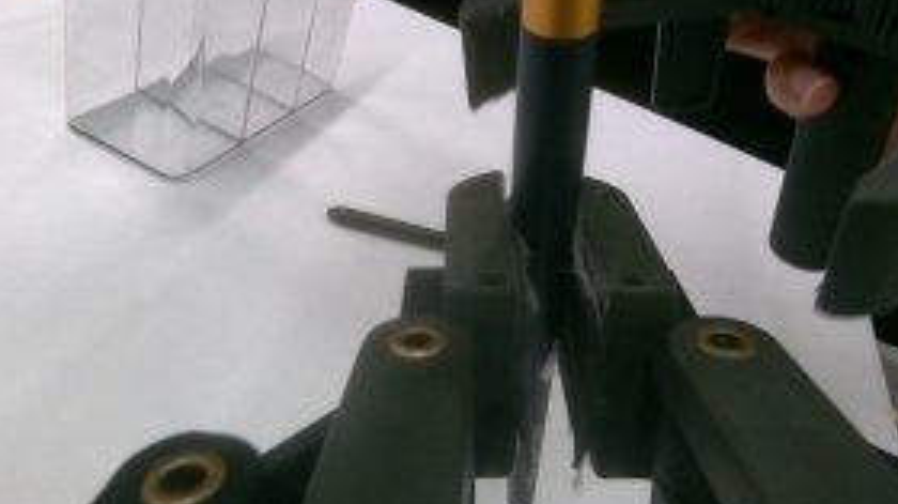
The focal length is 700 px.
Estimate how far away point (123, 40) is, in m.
0.255
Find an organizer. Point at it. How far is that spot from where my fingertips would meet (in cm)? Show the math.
Where the fingertips would meet: at (525, 236), depth ≈ 11.4 cm
Organizer: at (206, 4), depth ≈ 24.2 cm
Forward = object depth − fingertip depth = 24.2 − 11.4 = 12.8 cm
Right of the fingertips ≈ -10.0 cm
Down from the fingertips ≈ -7.2 cm
Total distance = √(forward² + right² + down²) = √(12.8² + (-10.0)² + (-7.2)²) = 17.8 cm
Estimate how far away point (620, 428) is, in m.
0.069
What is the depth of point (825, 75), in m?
0.181
